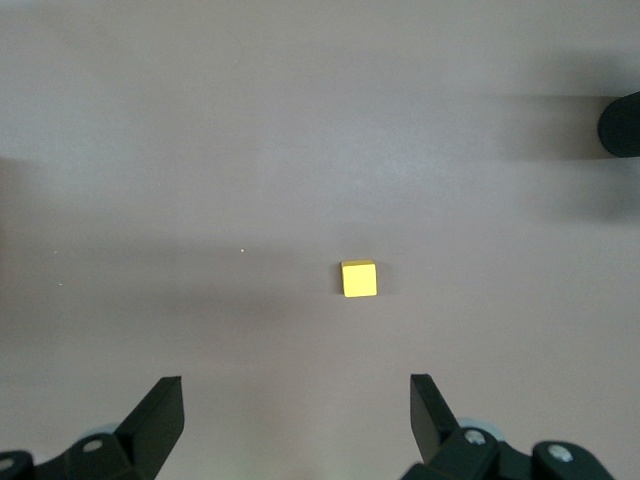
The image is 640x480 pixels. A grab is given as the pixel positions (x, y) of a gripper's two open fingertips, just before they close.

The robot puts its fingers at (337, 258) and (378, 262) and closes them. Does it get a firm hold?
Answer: Yes

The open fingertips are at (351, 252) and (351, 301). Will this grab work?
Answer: Yes

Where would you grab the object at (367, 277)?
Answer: [[336, 278], [380, 274]]

